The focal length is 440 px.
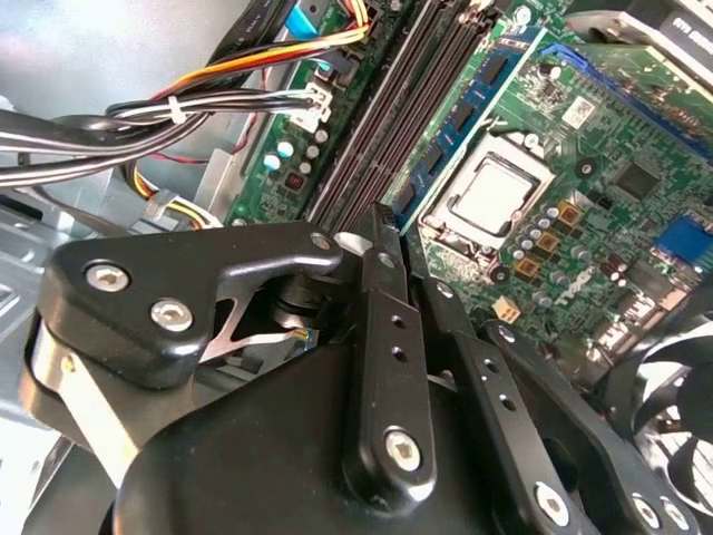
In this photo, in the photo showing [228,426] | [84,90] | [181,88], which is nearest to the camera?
[228,426]

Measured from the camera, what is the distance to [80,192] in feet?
0.592

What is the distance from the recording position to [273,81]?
21.4cm

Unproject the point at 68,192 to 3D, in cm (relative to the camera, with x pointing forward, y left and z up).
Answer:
(17.7, 11.6, 2.9)

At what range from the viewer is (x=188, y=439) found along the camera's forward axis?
0.060 metres

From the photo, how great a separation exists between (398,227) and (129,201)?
12.9 cm

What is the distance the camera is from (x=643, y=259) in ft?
0.853

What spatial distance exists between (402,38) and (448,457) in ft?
0.564

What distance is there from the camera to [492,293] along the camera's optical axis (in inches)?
10.60

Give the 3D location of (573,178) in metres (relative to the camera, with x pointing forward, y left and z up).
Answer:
(0.236, -0.117, 0.046)

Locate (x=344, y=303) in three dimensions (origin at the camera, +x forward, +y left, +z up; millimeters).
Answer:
(117, 3, -11)

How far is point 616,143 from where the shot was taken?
22.7 cm

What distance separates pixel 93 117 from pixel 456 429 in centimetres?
15.7

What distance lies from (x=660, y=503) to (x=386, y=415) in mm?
58

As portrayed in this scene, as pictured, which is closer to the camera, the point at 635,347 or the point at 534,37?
the point at 534,37

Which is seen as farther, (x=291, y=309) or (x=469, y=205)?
(x=469, y=205)

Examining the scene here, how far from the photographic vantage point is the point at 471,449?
0.080 m

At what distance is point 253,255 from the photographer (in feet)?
0.322

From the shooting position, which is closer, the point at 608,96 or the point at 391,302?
the point at 391,302

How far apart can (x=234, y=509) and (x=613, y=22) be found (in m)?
0.181

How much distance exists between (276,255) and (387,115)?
0.132 metres

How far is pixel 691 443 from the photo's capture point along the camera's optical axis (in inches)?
7.52

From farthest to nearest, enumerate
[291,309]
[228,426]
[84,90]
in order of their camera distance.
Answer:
[84,90] → [291,309] → [228,426]
